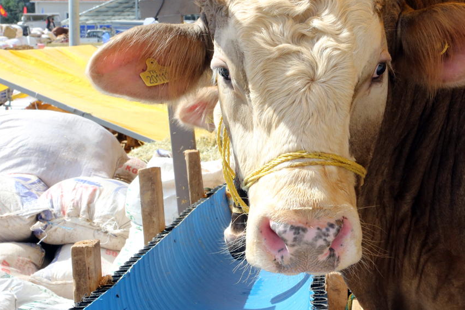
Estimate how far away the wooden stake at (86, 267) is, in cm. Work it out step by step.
Edges: (85, 240), (88, 295)
Actual size ≈ 27.4 cm
Apparent size = sqrt((88 - 85)^2 + (295 - 240)^2) = 55 px
Focal length ≈ 510 px
Distance from the camera = focal length * actual size / apparent size = 510 * 27.4 / 55 = 254.1 cm
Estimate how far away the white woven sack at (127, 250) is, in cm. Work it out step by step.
Edges: (136, 224), (113, 272)
Actual size ≈ 40.0 cm
Apparent size = sqrt((136 - 113)^2 + (272 - 224)^2) = 53 px
Distance from the camera = focal length * actual size / apparent size = 510 * 40.0 / 53 = 384.9 cm
